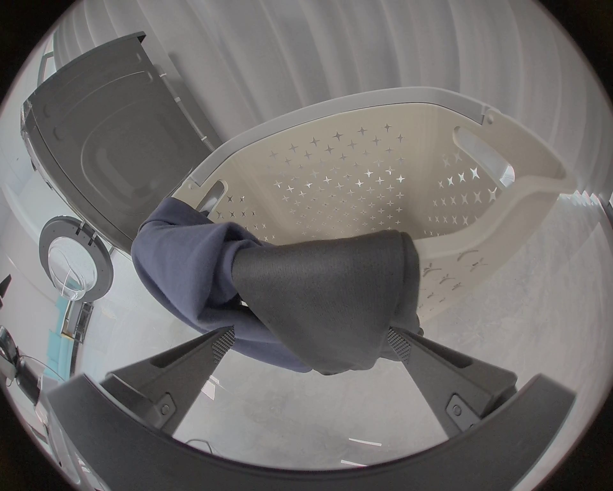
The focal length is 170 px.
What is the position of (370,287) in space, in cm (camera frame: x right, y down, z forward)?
(3.0, 2.0, 7.5)

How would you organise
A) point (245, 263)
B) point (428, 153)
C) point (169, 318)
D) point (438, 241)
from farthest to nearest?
point (169, 318)
point (428, 153)
point (245, 263)
point (438, 241)

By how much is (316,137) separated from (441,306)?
0.31m

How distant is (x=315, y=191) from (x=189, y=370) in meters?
0.34

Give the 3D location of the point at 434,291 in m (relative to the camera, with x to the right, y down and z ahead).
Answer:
(0.118, 0.043, 0.127)

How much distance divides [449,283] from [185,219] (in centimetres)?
28.5

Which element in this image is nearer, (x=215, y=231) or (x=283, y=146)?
(x=215, y=231)

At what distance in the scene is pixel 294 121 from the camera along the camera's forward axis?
228 mm

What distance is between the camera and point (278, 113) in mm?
466

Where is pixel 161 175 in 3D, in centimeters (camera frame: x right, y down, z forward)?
(-37.2, -17.9, 31.7)

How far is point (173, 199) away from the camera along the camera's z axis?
173mm

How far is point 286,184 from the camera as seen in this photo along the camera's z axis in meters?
0.33

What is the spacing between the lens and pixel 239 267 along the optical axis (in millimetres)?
92

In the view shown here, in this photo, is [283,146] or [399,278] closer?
[399,278]

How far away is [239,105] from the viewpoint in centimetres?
48.0

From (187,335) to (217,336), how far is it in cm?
59.9

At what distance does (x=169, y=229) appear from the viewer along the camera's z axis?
0.11 metres

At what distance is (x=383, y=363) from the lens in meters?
0.27

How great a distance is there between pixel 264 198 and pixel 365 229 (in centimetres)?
25.9

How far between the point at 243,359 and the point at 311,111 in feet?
1.83

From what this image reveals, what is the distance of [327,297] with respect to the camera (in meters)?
0.08

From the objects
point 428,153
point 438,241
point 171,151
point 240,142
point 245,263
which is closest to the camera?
point 438,241

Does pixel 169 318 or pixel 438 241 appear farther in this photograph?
pixel 169 318
